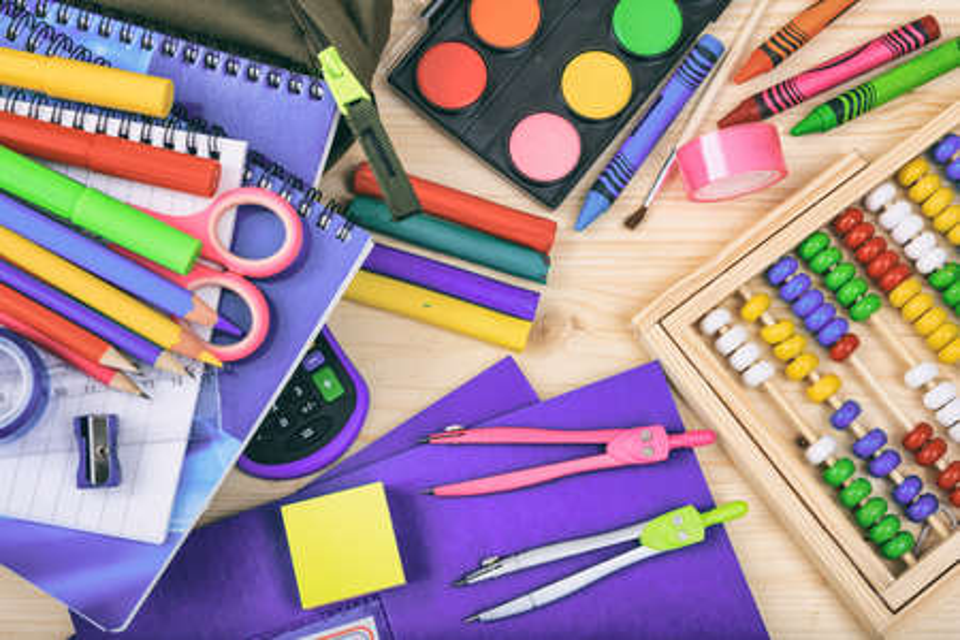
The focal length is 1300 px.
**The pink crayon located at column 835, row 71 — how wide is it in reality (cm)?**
1.1 cm

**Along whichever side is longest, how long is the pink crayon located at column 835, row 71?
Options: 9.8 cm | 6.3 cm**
9.8 cm

